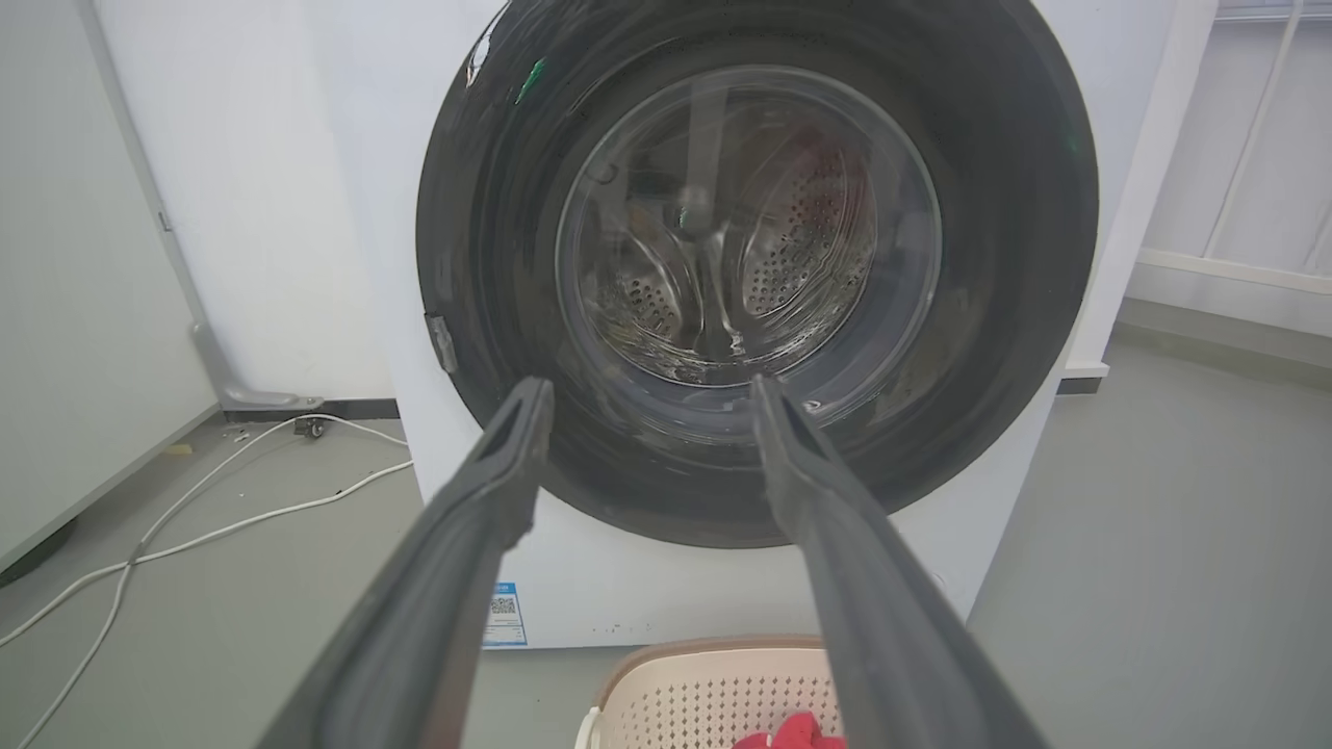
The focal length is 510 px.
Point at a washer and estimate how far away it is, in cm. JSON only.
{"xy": [624, 593], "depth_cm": 57.1}
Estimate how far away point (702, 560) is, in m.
0.55
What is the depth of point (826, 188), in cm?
43.2
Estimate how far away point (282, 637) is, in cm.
66.5
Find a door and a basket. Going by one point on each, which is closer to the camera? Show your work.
Door: pixel (999, 261), depth ~ 37.6 cm
Basket: pixel (708, 691), depth ~ 50.4 cm
Comparison: 37.6 < 50.4
Answer: door
